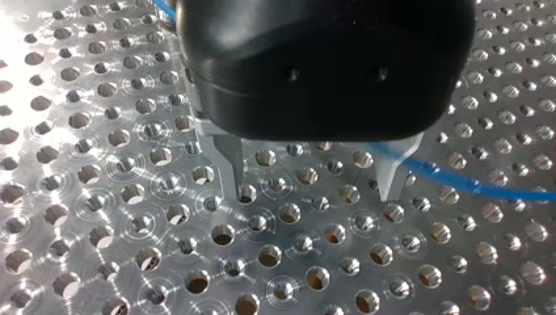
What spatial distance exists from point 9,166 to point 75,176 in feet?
0.087

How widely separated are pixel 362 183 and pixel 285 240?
0.045 meters

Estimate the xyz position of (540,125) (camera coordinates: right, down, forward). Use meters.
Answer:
(0.133, -0.023, 0.206)

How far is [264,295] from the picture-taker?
14.7cm

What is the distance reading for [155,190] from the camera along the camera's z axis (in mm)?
163

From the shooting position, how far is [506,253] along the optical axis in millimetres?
167

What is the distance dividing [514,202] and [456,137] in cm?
4.0

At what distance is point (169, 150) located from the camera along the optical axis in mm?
174

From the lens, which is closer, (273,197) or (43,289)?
(43,289)

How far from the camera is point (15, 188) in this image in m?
0.157

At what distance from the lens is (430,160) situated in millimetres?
187

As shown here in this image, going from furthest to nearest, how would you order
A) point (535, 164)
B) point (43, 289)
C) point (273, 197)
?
point (535, 164), point (273, 197), point (43, 289)

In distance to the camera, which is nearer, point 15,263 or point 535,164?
point 15,263

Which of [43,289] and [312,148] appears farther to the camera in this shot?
[312,148]

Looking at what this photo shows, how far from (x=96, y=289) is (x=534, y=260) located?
173 millimetres

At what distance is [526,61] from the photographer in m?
0.231

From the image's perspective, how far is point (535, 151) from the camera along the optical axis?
0.197 meters

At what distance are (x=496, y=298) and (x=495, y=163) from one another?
0.066 metres

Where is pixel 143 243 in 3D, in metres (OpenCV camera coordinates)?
(-0.053, 0.028, 0.152)

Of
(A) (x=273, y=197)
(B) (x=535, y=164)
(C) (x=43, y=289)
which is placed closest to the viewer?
(C) (x=43, y=289)

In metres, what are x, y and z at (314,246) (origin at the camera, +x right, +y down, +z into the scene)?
(0.013, 0.030, 0.159)

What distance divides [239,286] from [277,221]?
0.099 feet

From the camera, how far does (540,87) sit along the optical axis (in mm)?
221
